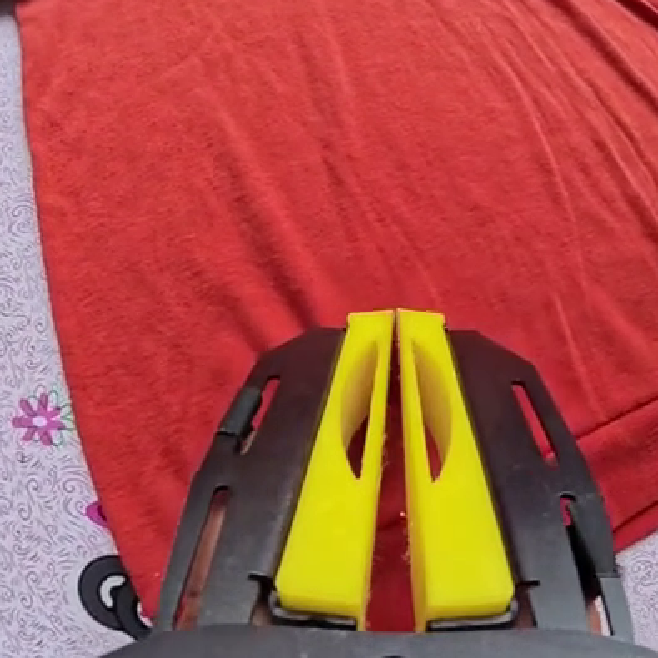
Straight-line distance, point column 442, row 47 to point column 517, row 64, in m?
Around 0.041 metres, point to point.

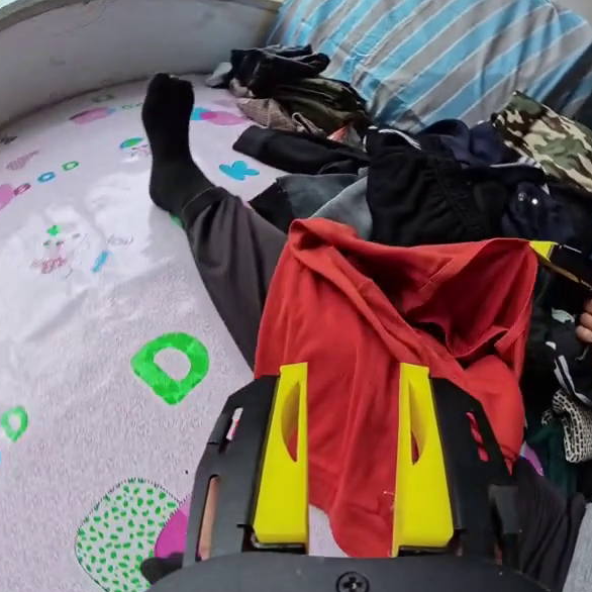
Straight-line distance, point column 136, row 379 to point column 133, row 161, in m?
Around 0.460 metres, point to point.

